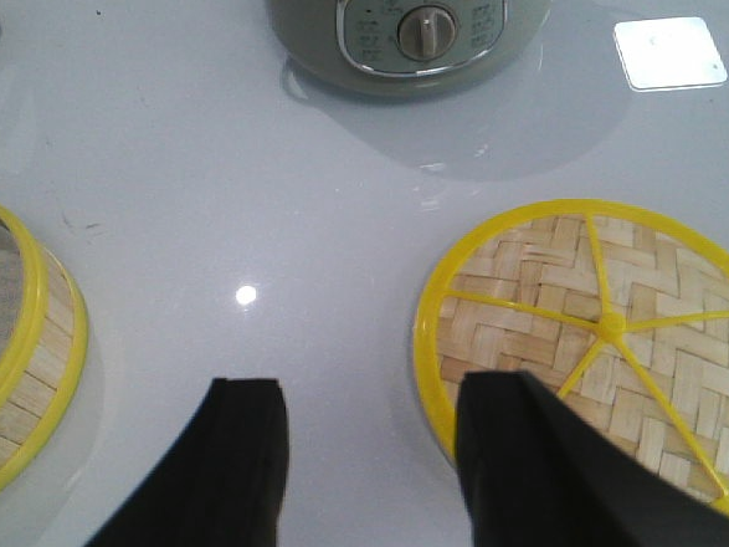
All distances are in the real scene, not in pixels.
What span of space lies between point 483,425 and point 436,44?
38.7cm

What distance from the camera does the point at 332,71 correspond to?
1.579 feet

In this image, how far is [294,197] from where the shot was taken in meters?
0.473

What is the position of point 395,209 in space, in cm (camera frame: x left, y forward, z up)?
(-2.3, 46.0, 4.8)

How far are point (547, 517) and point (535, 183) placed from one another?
0.412 m

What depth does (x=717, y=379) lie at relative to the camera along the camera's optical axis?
1.136 feet

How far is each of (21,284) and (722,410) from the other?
0.433 metres

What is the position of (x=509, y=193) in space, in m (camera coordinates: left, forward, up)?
(-0.109, 0.459, 0.060)

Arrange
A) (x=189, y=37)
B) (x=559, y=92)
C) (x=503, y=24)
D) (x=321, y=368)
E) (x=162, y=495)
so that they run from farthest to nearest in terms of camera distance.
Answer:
(x=189, y=37)
(x=559, y=92)
(x=503, y=24)
(x=321, y=368)
(x=162, y=495)

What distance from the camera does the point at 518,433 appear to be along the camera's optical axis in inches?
3.48

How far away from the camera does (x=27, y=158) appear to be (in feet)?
1.691

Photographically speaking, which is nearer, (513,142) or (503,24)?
(503,24)

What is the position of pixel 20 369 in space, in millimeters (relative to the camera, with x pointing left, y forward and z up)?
(196, 353, -55)

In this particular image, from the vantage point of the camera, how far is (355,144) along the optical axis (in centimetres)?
49.5

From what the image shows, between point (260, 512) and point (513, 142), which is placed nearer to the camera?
point (260, 512)

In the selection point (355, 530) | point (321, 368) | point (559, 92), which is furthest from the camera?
point (559, 92)

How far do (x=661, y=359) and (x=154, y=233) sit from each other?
356 millimetres

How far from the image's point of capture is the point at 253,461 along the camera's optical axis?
0.082 m

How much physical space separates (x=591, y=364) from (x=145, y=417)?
0.274 metres

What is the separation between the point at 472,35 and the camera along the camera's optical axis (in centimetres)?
43.6

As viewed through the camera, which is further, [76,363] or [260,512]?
[76,363]

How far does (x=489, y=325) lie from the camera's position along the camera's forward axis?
37.5cm

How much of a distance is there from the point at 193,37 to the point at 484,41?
0.289 m
